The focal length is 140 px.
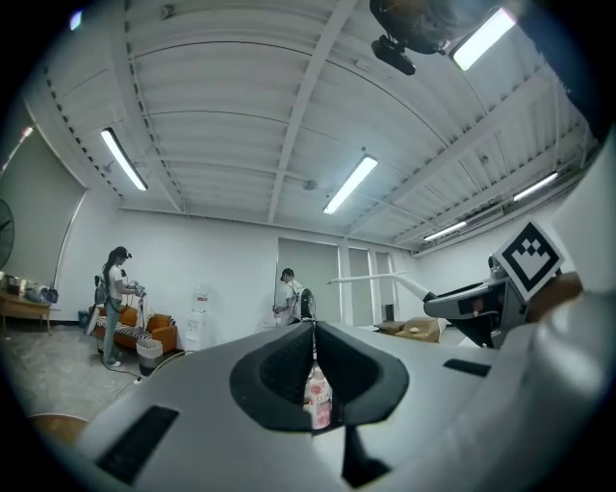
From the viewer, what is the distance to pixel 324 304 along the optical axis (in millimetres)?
3130

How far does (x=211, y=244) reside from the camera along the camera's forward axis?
257.9 centimetres

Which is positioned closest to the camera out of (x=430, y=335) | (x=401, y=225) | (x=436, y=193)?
(x=430, y=335)

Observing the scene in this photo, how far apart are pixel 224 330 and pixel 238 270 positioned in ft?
3.744

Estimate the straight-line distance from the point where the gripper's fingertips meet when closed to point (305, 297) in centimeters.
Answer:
202.1

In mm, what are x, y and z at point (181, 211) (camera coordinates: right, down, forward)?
(-2607, -724, 2336)

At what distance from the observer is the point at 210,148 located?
4.658 ft

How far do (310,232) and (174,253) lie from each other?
2981mm

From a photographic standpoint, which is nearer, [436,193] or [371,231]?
[436,193]

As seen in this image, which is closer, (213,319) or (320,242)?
(213,319)

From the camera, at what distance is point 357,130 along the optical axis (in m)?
1.302

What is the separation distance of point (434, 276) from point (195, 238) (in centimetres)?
666.3

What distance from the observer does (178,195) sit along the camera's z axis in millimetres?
2110

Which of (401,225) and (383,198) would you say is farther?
(401,225)

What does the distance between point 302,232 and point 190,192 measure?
248.5cm

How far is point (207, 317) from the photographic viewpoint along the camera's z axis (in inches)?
78.15

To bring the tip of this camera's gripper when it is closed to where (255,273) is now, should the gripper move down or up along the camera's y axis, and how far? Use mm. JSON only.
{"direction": "down", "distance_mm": 459}

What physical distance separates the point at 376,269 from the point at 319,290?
181.6 centimetres

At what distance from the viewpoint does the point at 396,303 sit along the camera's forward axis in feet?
12.316

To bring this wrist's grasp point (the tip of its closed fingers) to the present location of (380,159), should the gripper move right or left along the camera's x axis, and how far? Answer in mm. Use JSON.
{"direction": "right", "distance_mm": 930}

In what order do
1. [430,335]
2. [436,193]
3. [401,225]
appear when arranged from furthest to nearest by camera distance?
[401,225] → [436,193] → [430,335]

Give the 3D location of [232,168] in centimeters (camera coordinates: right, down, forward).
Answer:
(-111.5, -113.8, 179.4)

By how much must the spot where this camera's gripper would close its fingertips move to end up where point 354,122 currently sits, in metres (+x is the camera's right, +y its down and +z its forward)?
(0.465, -1.382, 1.111)

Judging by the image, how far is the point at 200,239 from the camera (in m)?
2.521

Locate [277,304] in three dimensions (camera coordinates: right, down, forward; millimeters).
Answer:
(-631, 1112, 2694)

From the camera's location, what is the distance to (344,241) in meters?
3.753

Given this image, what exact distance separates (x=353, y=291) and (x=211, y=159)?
12.596ft
